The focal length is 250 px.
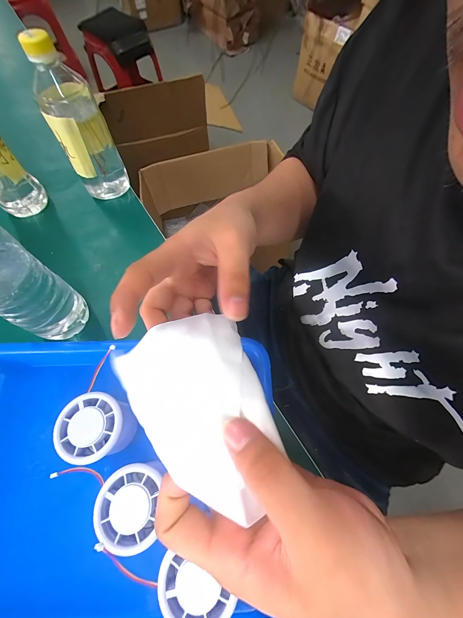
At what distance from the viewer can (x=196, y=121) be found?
0.983 m

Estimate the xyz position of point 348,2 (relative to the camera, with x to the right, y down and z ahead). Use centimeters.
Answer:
(59.8, -156.5, 128.9)

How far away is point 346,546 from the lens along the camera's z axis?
0.109 m

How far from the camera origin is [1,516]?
232 mm

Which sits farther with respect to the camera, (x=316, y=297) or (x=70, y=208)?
(x=70, y=208)

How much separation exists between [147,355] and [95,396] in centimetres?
8.4

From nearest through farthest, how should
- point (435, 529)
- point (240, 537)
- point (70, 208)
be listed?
1. point (240, 537)
2. point (435, 529)
3. point (70, 208)

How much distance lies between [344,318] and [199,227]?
0.672 ft

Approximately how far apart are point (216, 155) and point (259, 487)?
1.044 metres

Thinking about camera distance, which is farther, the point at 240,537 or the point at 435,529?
the point at 435,529

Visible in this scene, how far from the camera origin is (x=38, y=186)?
1.299ft

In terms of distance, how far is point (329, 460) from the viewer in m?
0.359

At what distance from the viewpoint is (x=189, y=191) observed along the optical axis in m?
0.991

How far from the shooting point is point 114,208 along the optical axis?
408 millimetres

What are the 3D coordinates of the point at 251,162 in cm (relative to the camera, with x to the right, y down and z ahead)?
(8.2, -59.7, 103.1)

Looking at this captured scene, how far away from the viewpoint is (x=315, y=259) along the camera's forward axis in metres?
0.329

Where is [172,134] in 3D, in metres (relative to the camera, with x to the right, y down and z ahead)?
(-0.230, -0.679, 0.981)

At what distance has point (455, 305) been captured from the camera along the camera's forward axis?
0.186 m

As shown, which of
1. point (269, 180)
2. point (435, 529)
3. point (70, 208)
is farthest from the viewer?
point (70, 208)

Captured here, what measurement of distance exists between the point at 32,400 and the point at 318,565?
309 millimetres

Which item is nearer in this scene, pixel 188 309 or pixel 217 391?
pixel 217 391

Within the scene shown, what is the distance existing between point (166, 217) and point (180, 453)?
1.073 m

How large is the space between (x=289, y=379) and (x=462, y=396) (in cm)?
20.1
